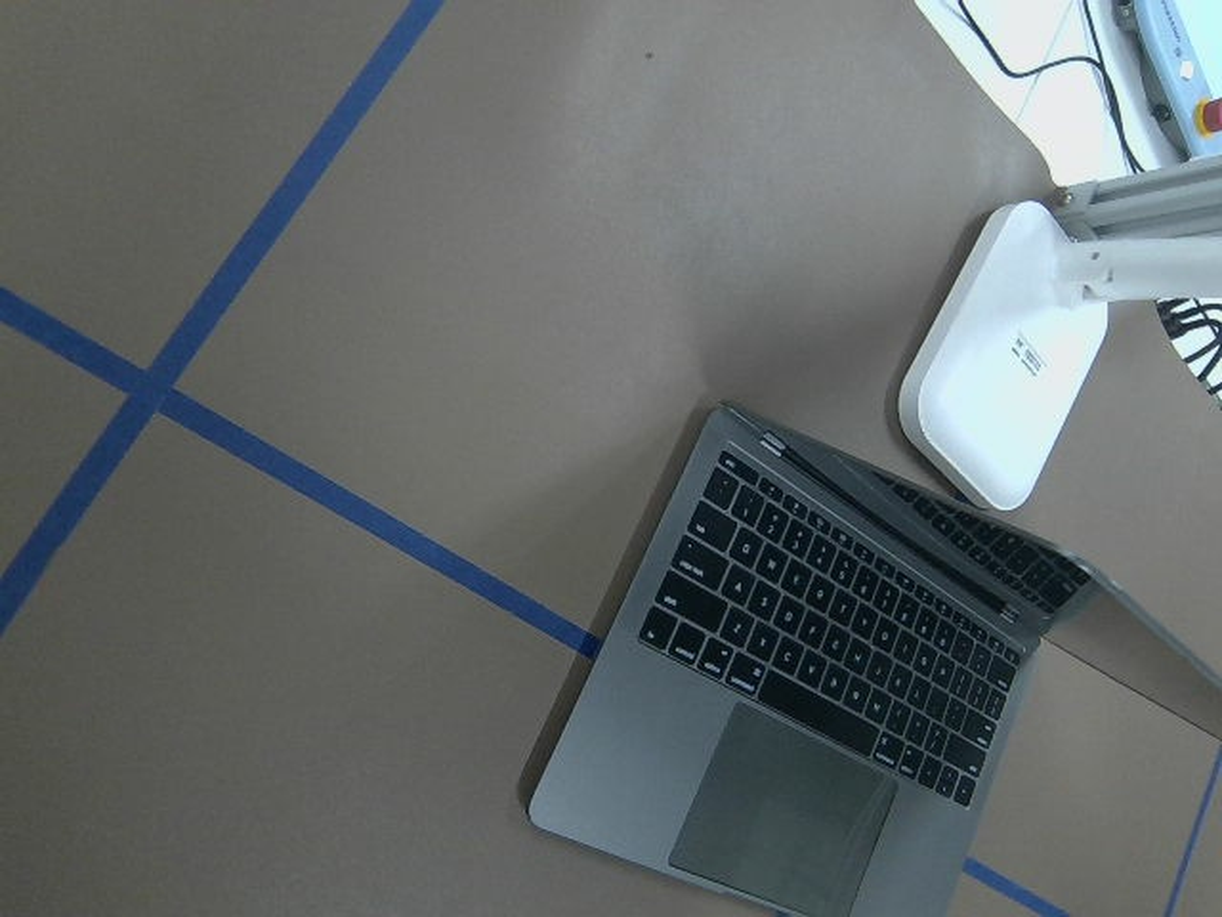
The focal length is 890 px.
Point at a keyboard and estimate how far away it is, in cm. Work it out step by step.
Pixel: (774, 600)
Edge pixels: (798, 721), (882, 556)
Size in pixels = √((882 − 798)² + (721 − 556)²) = 185 px
Actual size ≈ 10.3 cm
Depth = focal length × actual size / size in pixels = 890 × 10.3 / 185 = 49.6 cm
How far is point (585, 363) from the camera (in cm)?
40.0
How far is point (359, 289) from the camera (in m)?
0.347
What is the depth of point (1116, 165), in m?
0.788
